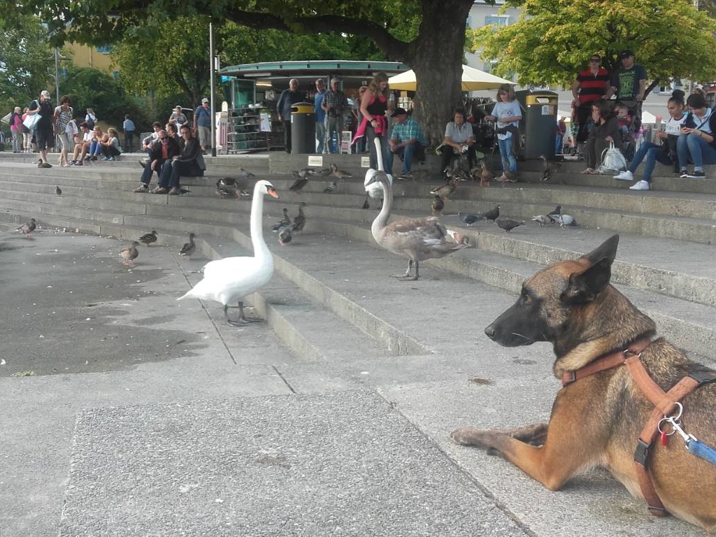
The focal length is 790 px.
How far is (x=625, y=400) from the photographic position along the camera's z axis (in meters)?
2.84

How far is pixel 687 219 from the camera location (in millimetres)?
9374

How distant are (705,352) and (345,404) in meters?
2.67

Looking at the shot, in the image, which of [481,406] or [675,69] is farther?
[675,69]

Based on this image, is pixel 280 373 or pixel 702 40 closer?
pixel 280 373

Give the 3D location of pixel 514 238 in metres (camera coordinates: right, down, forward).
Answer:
(1.85, -0.36, 9.33)

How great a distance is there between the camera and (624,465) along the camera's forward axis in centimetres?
281

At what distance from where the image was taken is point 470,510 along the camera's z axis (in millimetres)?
2820

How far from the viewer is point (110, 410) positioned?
391cm

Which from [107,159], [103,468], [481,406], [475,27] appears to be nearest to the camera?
[103,468]

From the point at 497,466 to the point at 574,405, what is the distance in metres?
0.46

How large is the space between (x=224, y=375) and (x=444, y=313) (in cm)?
218

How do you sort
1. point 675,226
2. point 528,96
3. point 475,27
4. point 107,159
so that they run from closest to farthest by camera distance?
point 675,226
point 528,96
point 107,159
point 475,27

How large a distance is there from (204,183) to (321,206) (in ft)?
17.1

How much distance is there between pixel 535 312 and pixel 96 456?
1.90m

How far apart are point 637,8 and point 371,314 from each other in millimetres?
37087

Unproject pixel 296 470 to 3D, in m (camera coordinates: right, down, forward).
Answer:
(-0.25, 0.81, 3.17)

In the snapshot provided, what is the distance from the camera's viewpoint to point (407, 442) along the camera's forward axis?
3.44m

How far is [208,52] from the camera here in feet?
145

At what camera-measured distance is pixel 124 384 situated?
5.22 m

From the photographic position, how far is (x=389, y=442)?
3446 millimetres

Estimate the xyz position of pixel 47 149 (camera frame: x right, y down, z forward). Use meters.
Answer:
(-11.31, -4.31, 28.62)

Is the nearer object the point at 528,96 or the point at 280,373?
the point at 280,373
